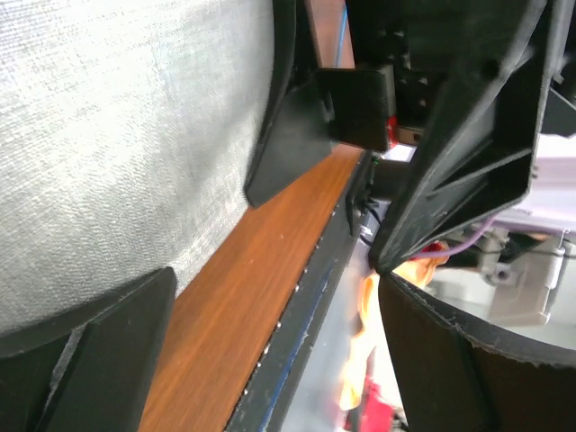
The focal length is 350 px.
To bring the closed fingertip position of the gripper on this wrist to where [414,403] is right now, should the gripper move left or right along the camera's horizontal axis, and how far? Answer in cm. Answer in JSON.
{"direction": "right", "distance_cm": 4.4}

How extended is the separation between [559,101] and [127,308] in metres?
0.255

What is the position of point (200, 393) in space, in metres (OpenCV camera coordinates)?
(-0.054, 0.101, 0.202)

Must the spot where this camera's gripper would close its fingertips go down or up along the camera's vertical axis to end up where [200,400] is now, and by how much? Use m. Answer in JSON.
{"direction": "down", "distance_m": 0.082}

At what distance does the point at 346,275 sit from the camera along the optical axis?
1.734 ft

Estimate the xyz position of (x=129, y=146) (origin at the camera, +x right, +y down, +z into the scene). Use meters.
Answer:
(-0.057, -0.025, 0.121)

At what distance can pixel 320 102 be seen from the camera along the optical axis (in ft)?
0.694

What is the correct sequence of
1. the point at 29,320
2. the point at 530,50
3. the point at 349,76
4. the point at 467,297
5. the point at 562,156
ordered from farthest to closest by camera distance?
the point at 467,297 → the point at 562,156 → the point at 349,76 → the point at 530,50 → the point at 29,320

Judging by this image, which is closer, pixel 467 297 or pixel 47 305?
pixel 47 305

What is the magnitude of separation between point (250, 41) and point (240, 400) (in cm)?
23.6

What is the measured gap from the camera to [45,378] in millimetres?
70

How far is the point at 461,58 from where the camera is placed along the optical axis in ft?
0.400

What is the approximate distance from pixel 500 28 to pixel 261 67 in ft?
0.382

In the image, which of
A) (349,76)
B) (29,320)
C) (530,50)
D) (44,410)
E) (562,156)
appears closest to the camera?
(44,410)

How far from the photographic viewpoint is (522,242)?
883 mm

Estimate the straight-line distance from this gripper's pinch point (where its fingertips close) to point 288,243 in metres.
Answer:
0.144

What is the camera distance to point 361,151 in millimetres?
490

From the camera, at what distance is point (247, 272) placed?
0.232m

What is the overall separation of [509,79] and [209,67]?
0.396 feet

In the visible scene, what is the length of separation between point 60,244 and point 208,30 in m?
0.103

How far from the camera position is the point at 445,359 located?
84 mm

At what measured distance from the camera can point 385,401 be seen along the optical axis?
2.815 ft

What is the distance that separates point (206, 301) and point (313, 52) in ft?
0.496

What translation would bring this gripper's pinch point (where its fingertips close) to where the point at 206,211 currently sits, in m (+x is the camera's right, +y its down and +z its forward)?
(-0.034, -0.028, 0.020)

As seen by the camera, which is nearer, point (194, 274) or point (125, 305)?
point (125, 305)

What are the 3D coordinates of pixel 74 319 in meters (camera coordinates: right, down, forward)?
(-0.056, 0.026, 0.089)

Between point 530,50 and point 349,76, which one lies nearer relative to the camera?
point 530,50
